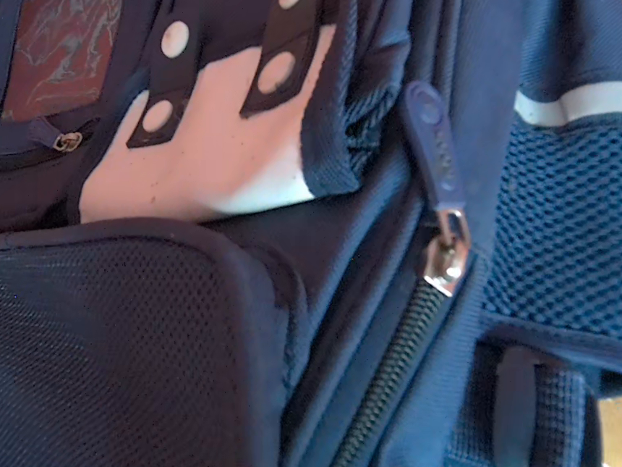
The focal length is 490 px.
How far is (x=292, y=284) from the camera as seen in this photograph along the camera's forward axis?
0.325ft

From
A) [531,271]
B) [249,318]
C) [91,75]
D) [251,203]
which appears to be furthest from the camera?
[91,75]

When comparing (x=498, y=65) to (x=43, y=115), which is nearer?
(x=498, y=65)

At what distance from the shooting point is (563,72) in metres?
0.151

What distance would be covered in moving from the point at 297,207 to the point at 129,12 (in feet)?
0.524

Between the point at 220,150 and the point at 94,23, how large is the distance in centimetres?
15.2

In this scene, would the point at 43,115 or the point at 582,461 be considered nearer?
the point at 582,461

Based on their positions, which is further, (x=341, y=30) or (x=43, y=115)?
(x=43, y=115)

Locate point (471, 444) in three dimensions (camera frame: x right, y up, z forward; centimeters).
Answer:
(3.8, -4.7, 12.2)

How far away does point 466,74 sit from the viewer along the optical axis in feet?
0.398

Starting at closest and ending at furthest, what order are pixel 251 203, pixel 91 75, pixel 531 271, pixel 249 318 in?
pixel 249 318
pixel 251 203
pixel 531 271
pixel 91 75

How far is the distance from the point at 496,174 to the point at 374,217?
1.37 inches

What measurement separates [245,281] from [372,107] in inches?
1.85

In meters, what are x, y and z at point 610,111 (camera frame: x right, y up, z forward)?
(0.080, 0.031, 0.143)

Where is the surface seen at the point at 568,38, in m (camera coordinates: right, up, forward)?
(0.074, 0.054, 0.153)

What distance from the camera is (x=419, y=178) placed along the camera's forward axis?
10.8 cm

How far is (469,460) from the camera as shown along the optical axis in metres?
0.120

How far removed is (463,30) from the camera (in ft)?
0.409

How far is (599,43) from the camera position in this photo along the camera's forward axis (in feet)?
0.486

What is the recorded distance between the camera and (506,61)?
0.432ft

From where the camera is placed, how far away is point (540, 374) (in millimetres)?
126

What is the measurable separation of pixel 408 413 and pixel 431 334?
0.015 meters

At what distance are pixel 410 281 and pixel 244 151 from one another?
0.049 meters
